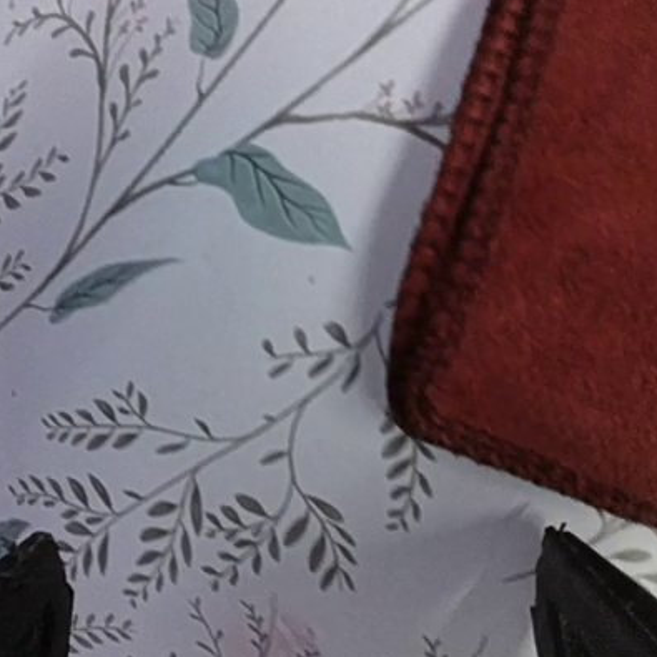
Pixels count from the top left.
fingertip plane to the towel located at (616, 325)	1.2cm
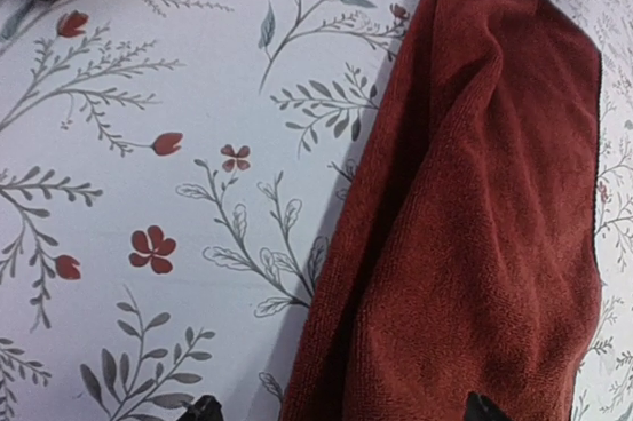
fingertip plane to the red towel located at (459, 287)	5.6cm
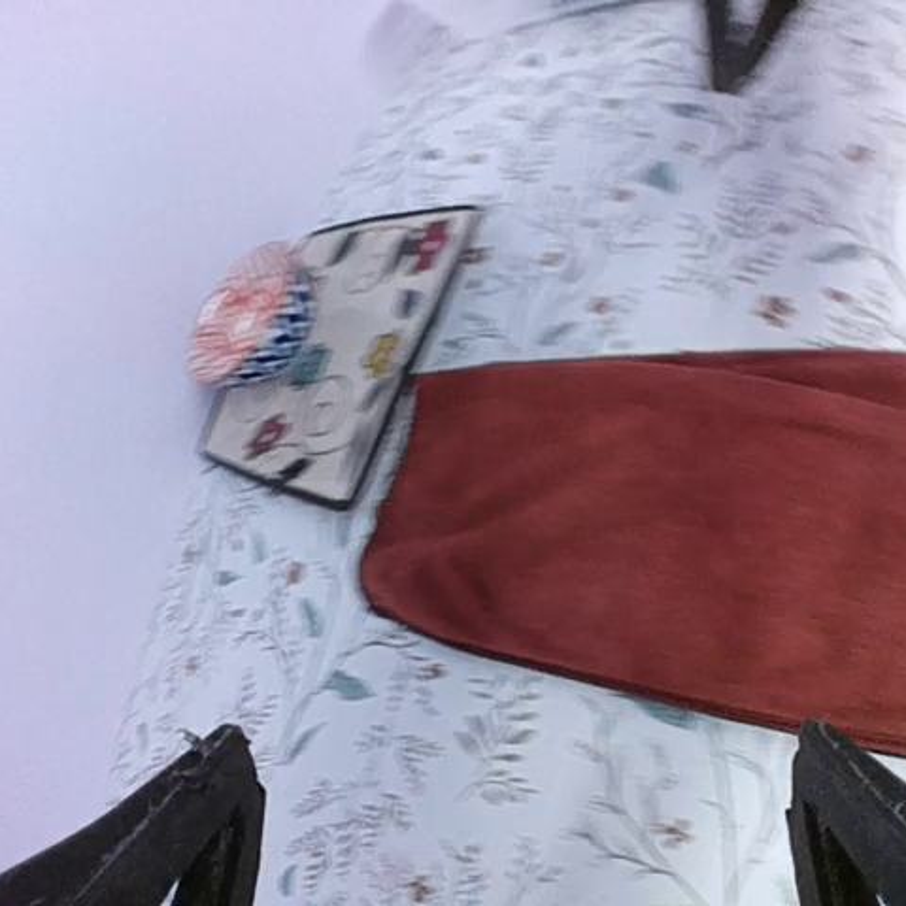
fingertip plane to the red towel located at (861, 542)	10.6cm
